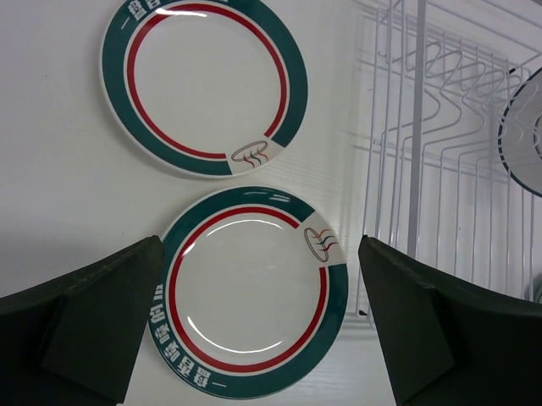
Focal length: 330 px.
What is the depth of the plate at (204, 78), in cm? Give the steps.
True span ≈ 19.9 cm
Edges: (104, 88), (306, 88)
Span in pixels = 306 − 104 = 202 px
Distance from the camera = focal length × true span ÷ span in pixels = 330 × 19.9 ÷ 202 = 32.5 cm
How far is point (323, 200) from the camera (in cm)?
36.8
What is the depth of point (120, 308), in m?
0.11
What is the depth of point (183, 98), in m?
0.32
